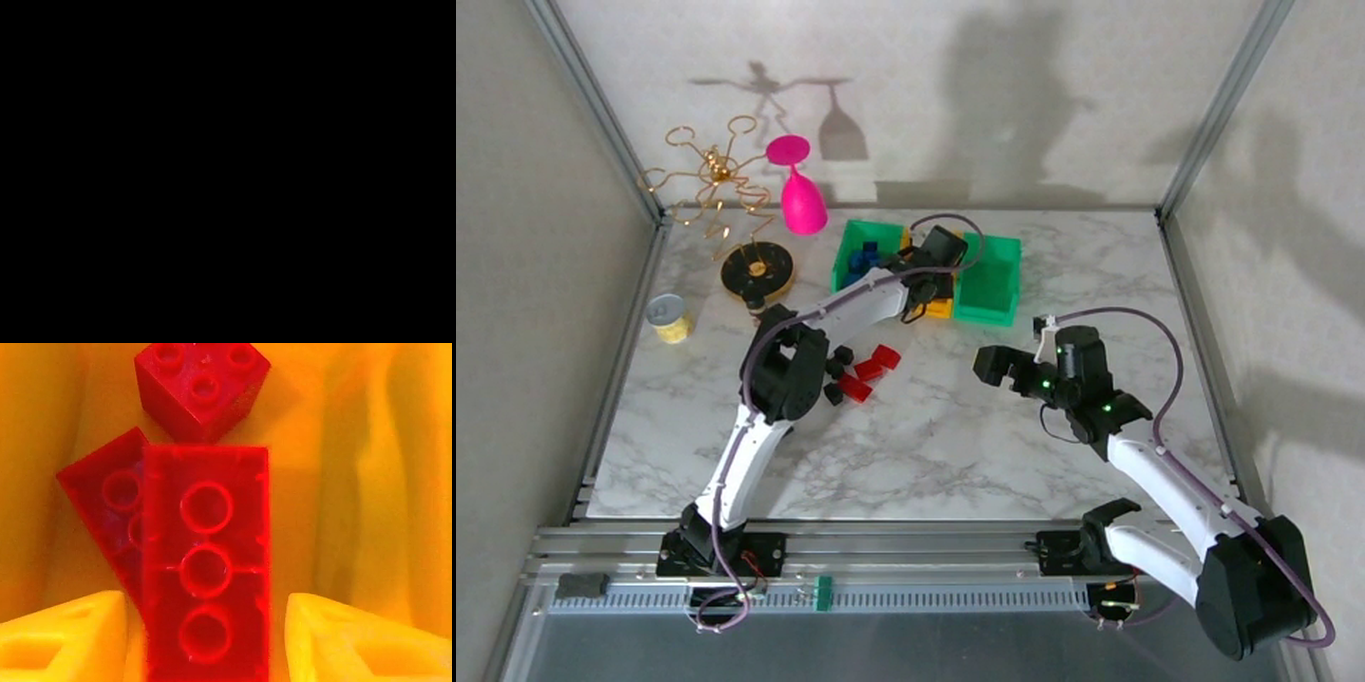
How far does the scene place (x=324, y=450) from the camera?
164 millimetres

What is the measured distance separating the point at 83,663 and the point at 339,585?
9.3 centimetres

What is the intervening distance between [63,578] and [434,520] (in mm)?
120

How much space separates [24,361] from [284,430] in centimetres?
10.1

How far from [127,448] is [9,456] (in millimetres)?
40

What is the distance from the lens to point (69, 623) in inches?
2.98

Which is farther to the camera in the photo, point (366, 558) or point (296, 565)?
point (296, 565)

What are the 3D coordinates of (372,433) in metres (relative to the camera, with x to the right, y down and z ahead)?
(0.046, -0.025, 0.130)

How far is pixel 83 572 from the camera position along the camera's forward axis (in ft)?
0.493

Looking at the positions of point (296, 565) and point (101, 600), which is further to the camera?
point (296, 565)

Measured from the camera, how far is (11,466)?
0.105m

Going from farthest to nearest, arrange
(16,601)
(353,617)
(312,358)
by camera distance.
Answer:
(312,358)
(16,601)
(353,617)

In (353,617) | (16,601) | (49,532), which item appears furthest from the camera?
(49,532)

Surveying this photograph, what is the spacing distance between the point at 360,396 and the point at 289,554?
2.46 inches

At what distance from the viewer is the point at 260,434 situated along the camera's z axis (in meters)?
0.166

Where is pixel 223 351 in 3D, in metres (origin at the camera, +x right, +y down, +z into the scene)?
(-0.001, -0.050, 0.126)

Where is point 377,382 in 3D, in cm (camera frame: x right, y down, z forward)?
(4.7, -4.1, 12.9)

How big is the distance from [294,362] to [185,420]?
65mm

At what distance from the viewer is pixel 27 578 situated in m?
0.129

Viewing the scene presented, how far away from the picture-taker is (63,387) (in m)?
0.134

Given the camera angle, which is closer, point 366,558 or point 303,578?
point 366,558

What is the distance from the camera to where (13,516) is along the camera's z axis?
0.365 ft

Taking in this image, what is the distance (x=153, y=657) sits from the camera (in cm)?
9.4
